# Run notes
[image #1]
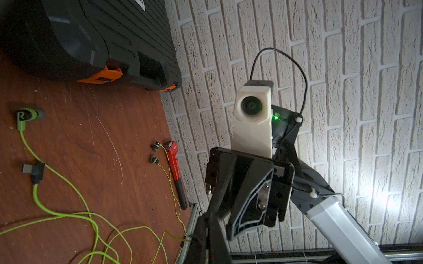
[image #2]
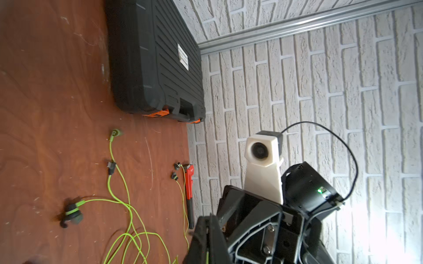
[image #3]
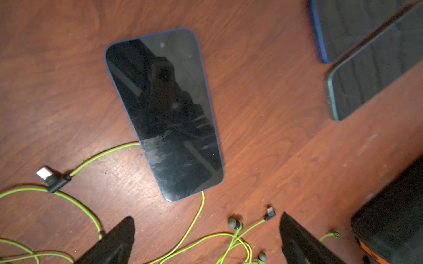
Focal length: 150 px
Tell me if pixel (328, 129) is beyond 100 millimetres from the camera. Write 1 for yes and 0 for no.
1
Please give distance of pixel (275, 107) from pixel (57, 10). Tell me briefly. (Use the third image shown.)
I get 208 millimetres.
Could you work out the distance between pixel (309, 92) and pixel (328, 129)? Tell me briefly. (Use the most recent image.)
Looks like 76 millimetres.
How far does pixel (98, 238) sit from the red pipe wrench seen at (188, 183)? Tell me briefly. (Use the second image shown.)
Just about 341 millimetres.
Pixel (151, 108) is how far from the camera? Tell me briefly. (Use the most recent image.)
Its depth is about 138 millimetres.
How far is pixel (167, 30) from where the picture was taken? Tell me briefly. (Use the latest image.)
Depth: 117 millimetres.
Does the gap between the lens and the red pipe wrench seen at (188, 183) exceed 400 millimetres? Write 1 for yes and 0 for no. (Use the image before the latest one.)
1
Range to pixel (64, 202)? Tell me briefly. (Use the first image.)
I'd say 176 millimetres.
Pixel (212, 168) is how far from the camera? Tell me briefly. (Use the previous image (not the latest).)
The camera is 652 millimetres from pixel (212, 168).
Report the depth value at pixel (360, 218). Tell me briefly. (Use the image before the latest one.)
Pixel (360, 218) sits about 520 millimetres away.
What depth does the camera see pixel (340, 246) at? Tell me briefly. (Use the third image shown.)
The camera is 382 millimetres from pixel (340, 246).
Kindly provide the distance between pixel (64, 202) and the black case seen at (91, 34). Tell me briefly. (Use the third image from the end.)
Just about 184 millimetres.
